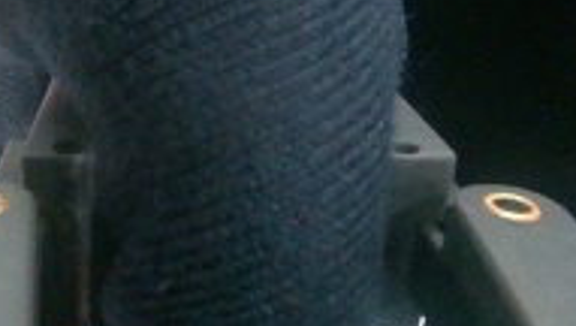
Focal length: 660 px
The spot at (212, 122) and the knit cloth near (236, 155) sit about 0.5 cm from each other.
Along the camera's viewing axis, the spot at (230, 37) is 7.5 cm out.
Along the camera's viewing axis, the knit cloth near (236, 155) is 7.5 cm out.
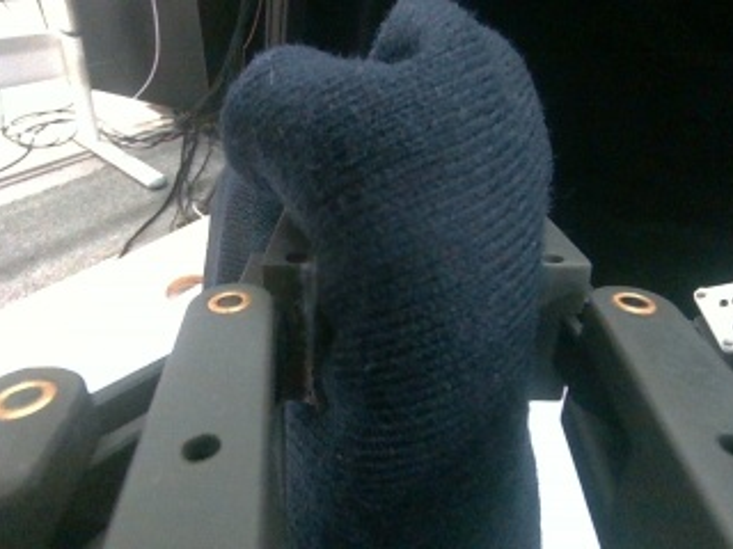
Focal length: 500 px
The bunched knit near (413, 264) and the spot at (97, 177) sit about 194.9 cm from each other.
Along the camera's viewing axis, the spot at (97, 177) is 174.1 cm out.
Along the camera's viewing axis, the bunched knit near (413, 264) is 7.3 cm out.
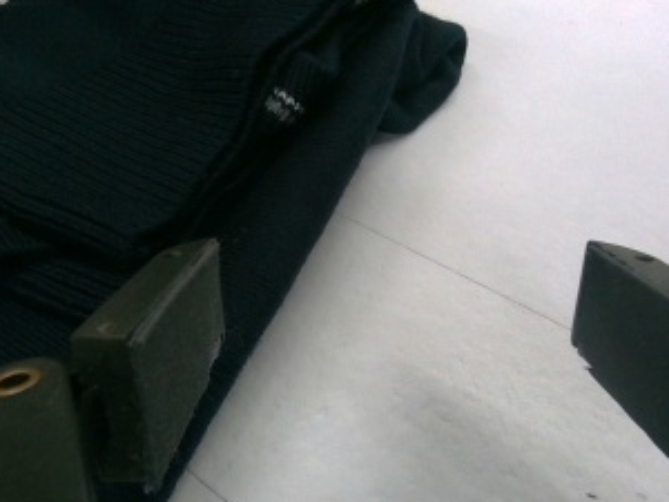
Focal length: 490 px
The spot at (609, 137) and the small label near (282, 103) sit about 14.2 cm from each other.
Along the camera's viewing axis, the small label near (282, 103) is 14.6 cm out.
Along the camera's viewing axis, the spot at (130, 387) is 6.5 cm out.
